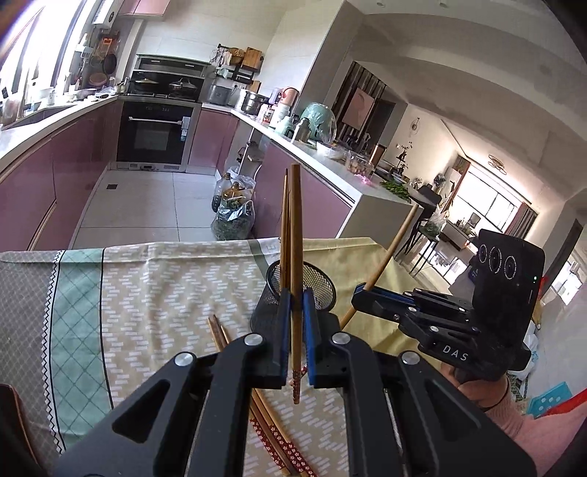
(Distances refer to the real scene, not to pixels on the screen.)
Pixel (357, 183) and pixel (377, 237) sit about 30 centimetres from each other.
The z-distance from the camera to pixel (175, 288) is 29 centimetres.
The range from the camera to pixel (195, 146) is 211 centimetres.
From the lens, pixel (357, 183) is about 92 centimetres away.
